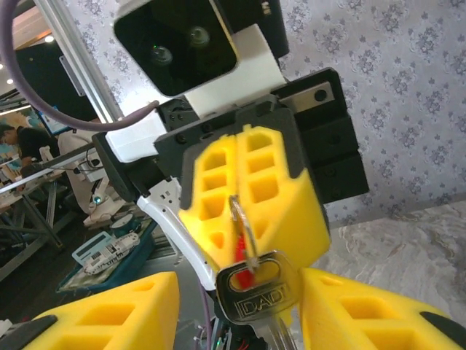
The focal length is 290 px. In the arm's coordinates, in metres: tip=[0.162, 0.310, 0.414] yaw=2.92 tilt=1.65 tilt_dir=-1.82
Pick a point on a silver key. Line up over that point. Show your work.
Silver key: pixel (255, 306)
Going straight down, the gripper lands at: (237, 283)
Gap right in the image ≈ 0.005 m
Gap up in the image ≈ -0.010 m
Image right, in the arm's axes = (cos(yaw), sin(yaw)) = (cos(2.92), sin(2.92)) = (-0.976, 0.220)
Image up, in the arm's axes = (-sin(yaw), cos(yaw)) = (-0.220, -0.976)
Move = gap right × image right + gap up × image up = 0.005 × (-0.976, 0.220) + (-0.010) × (-0.220, -0.976) = (-0.003, 0.011) m
Target = tip + move = (0.162, 0.310) + (-0.003, 0.011) = (0.159, 0.321) m
Length of the move = √((-0.003)² + 0.011²) = 0.011 m
Lined up to begin with (within 0.02 m)? 0.011 < 0.02, so yes
